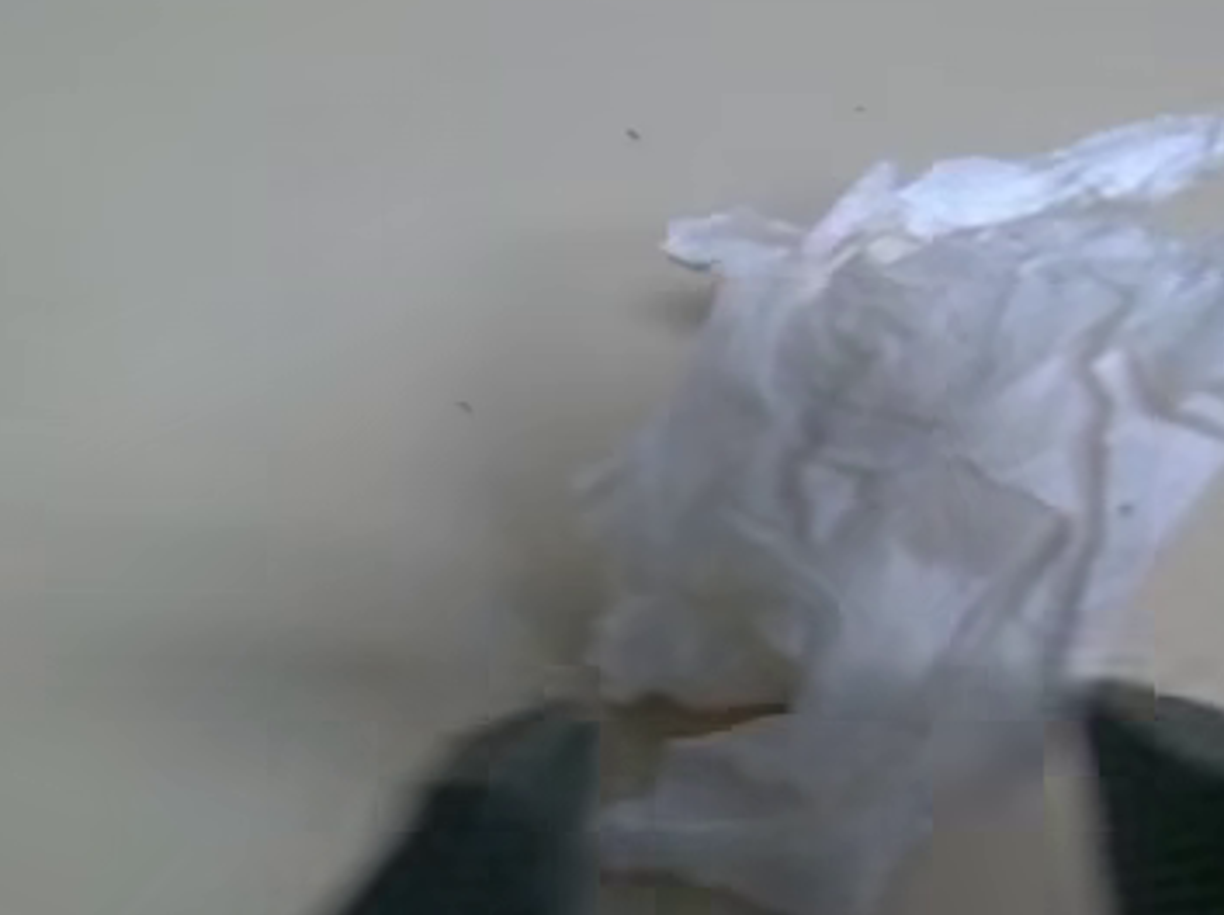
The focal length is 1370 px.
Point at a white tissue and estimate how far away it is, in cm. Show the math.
Pixel: (962, 396)
Opposite edges: (666, 409), (1147, 567)
Span in the image = √((1147 − 666)² + (567 − 409)²) = 506 px
True span ≈ 4.2 cm
Distance from the camera = focal length × true span / span in the image = 1370 × 4.2 / 506 = 11.4 cm
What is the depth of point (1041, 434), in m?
0.107
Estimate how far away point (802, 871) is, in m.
0.110
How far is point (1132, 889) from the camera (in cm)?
9.2
